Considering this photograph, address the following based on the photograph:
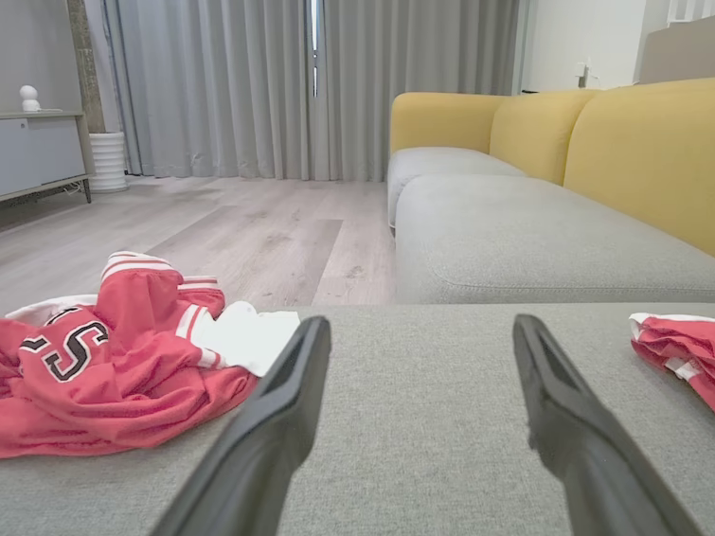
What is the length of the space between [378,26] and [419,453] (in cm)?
370.7

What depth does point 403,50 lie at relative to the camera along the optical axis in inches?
137.68

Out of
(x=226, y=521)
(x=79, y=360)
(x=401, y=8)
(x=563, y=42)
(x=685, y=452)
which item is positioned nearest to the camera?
(x=226, y=521)

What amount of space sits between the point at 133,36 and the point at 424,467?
410.4 centimetres

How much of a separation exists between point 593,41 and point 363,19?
1.880m

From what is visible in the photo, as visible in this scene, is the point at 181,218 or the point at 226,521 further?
the point at 181,218

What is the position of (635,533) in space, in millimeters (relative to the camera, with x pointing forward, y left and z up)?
(53, -36, -34)

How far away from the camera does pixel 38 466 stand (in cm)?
27.6

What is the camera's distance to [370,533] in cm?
21.7

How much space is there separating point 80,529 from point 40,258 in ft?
6.440

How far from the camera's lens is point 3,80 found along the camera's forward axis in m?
2.651

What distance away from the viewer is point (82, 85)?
9.962 ft

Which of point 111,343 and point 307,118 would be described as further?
point 307,118

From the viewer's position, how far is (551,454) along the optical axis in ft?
0.256

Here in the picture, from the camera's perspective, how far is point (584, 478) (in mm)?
66

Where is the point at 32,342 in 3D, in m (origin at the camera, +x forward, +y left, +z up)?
(0.314, 0.204, -0.048)

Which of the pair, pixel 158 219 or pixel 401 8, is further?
pixel 401 8

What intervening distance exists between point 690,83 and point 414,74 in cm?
274.1

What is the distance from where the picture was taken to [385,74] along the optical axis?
3557 millimetres

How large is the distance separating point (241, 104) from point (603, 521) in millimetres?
3943

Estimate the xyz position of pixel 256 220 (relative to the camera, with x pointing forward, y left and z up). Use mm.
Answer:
(2475, 509, 241)

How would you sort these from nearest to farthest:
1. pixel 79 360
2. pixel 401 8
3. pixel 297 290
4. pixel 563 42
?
pixel 79 360 < pixel 297 290 < pixel 563 42 < pixel 401 8

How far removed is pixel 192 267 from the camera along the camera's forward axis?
1.764 m
